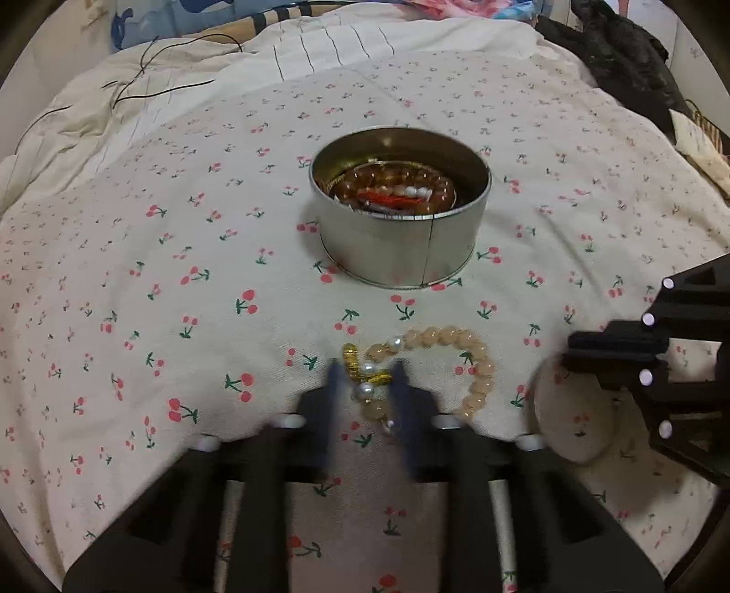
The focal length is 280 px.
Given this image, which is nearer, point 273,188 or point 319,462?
point 319,462

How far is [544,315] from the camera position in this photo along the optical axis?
13.0cm

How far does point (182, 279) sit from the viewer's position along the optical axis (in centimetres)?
14.4

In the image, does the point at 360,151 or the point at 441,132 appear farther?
the point at 441,132

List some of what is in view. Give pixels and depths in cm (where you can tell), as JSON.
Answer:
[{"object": "black cable", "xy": [166, 93]}, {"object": "bangle", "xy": [535, 410]}, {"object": "peach bead bracelet", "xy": [456, 337]}, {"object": "round metal tin", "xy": [402, 246], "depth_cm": 12.2}, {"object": "cherry-print bedspread", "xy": [159, 297], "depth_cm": 13.9}]

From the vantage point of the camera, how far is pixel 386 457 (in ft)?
0.332

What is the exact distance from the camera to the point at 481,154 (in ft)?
0.634

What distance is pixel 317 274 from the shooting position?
0.485ft

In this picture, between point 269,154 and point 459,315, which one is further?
point 269,154

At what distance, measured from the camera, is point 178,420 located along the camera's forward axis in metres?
0.105

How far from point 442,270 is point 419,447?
3.55 inches

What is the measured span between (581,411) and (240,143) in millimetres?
331

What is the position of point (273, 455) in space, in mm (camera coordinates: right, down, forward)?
(-25, 45, 68)

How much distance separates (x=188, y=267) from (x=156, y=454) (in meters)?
0.110

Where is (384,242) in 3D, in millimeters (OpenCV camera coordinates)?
(9, -24, 122)

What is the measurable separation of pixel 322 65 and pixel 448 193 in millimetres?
426

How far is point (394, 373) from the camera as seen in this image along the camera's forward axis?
4.42 inches

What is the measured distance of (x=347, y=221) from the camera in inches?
4.71
